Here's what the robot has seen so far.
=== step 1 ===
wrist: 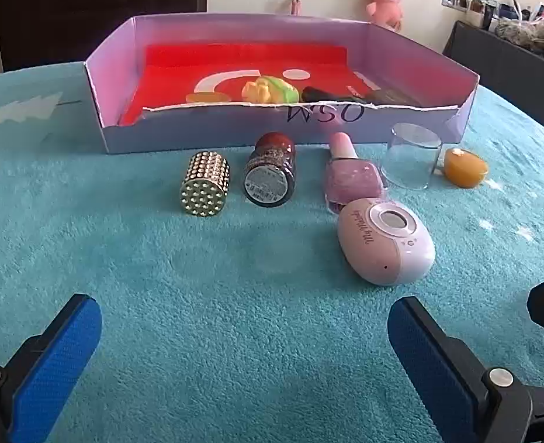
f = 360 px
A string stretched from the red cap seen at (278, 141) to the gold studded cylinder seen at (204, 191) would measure 6.3 cm.
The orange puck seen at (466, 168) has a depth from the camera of 23.7 cm.
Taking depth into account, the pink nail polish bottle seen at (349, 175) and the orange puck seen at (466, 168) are 10.5 cm apart.
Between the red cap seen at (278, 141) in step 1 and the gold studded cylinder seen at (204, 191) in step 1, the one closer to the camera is the gold studded cylinder.
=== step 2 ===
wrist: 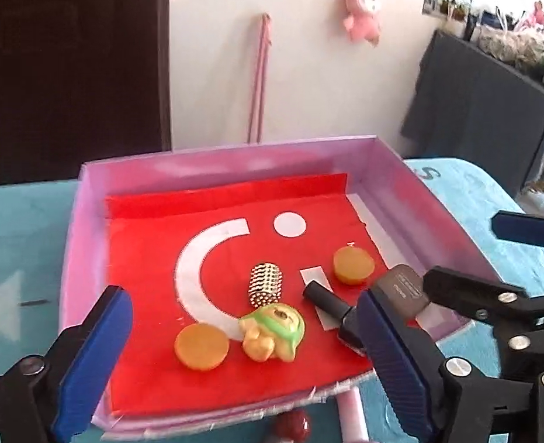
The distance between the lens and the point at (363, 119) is 151.8 cm.
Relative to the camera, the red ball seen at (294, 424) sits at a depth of 20.2 cm.
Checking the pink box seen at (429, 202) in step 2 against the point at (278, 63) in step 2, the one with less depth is the pink box seen at (429, 202) in step 2.
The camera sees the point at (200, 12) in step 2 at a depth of 101.7 cm.
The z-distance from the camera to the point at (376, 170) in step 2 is 39.6 cm.
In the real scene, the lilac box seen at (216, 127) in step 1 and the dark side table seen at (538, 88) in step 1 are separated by 127.0 cm, point to point.
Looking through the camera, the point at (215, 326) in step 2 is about 25.1 cm away.
